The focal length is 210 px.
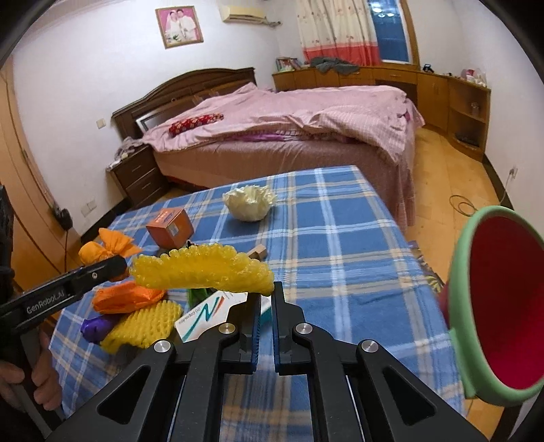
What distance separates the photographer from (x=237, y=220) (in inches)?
11.74

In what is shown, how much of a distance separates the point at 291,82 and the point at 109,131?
269.0 centimetres

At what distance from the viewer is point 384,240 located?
207 mm

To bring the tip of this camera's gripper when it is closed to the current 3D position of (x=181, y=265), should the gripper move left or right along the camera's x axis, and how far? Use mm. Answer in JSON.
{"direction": "left", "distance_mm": 38}

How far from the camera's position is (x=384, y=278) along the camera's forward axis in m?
0.174

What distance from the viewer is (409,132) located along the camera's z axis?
742 mm

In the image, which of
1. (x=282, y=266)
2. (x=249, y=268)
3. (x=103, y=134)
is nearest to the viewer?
(x=249, y=268)

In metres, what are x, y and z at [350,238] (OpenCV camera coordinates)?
(0.093, 0.006, 0.223)

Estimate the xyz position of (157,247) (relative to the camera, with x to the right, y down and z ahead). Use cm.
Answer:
(-17.1, 2.2, 29.7)

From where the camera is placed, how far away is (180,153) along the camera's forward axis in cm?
130.1

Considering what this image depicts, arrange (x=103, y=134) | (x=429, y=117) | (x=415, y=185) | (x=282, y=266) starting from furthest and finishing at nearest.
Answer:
(x=429, y=117) → (x=103, y=134) → (x=415, y=185) → (x=282, y=266)

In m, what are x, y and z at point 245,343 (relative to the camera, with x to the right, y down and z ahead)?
(-0.008, 0.042, 0.073)

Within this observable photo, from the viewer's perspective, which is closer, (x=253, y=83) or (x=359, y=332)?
(x=359, y=332)

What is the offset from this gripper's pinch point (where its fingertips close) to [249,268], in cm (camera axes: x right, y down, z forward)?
(-0.8, -2.2, -4.3)

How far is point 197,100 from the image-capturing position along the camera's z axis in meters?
1.952

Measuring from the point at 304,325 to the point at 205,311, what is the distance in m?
0.123

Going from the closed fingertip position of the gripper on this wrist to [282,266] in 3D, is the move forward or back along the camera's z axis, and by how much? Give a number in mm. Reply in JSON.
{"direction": "forward", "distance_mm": 88}

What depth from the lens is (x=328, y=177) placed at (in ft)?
1.086

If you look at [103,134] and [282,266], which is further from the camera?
[103,134]

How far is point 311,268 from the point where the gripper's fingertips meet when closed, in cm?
8.9

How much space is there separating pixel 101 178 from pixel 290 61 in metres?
3.235

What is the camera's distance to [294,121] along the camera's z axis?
772 millimetres

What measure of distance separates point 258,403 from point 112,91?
7.862 feet

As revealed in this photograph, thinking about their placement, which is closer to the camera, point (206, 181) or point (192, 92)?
point (206, 181)

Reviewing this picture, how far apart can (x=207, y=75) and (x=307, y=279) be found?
272.4cm

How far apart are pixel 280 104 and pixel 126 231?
1.393 meters

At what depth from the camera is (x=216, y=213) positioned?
325mm
